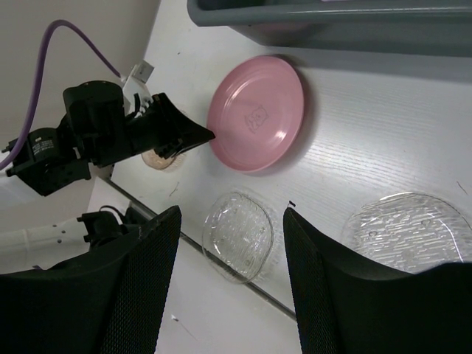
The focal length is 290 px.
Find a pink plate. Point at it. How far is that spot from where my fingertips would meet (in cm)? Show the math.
Where the fingertips would meet: pixel (231, 212), depth ~ 14.9 cm
Pink plate: pixel (256, 108), depth ~ 50.7 cm
Forward = object depth - fingertip depth = 50.7 - 14.9 = 35.8 cm
Right of the fingertips ~ 3.0 cm
Down from the fingertips ~ -13.5 cm
Distance = sqrt(forward**2 + right**2 + down**2) = sqrt(35.8**2 + 3.0**2 + (-13.5)**2) = 38.4 cm
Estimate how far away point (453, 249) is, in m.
0.319
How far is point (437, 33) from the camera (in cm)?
28.5
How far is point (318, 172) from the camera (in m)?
0.428
